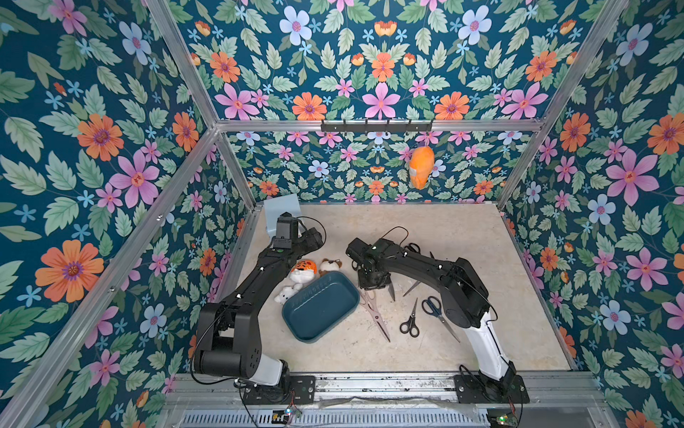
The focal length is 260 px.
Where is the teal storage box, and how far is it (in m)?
(314, 310), 0.908 m
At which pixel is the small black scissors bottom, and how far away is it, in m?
(411, 326), 0.866 m
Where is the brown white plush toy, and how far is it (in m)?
(327, 265), 0.985 m
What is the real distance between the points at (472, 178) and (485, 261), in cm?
38.1
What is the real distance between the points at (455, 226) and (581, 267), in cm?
44.9
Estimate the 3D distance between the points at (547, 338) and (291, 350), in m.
0.829
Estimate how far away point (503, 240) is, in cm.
111.1
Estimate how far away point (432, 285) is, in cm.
58.8
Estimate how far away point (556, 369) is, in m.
0.801
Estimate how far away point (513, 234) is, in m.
1.172
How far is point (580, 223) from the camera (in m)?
0.825
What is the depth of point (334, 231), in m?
1.151
